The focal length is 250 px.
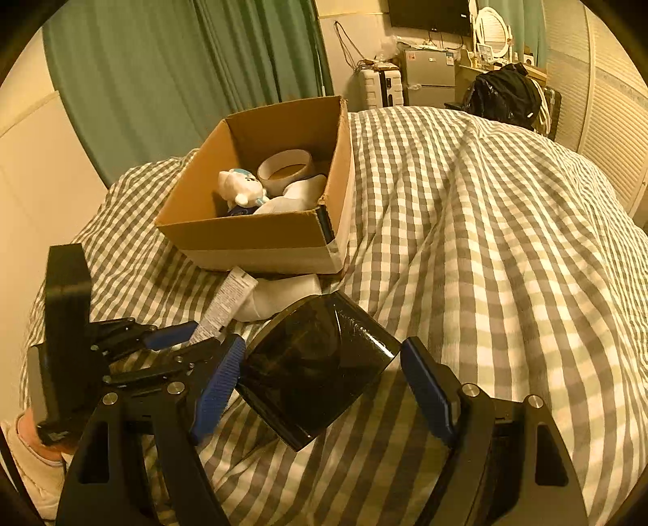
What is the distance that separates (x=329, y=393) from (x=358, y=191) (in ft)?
0.88

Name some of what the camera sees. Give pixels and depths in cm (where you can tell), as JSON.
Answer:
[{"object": "black bag", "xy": [506, 93]}, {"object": "small plush toy", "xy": [238, 188], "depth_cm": 27.9}, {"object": "black tape roll", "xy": [316, 364], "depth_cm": 10.4}, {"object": "gingham bedcover", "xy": [465, 242], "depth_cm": 15.1}]

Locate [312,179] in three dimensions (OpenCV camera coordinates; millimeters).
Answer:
(-14, -115, 299)

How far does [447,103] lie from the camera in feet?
3.89

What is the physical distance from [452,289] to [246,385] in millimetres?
122

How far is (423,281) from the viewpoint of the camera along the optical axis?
0.16 meters

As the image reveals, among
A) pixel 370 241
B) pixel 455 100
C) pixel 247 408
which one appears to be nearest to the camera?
pixel 247 408

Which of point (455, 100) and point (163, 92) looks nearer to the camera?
point (163, 92)

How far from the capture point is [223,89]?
5.233 ft

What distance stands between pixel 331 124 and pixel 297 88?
2.08 metres

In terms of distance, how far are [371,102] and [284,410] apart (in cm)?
188.0

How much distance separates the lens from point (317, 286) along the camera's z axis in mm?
237

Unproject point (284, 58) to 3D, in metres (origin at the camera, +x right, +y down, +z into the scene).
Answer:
(-0.336, -1.817, 1.544)

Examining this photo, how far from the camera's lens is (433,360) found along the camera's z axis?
0.287ft

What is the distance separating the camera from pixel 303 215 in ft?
0.57

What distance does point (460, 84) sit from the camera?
1.32 meters

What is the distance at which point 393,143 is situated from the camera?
33.7 cm

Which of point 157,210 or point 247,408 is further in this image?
point 157,210
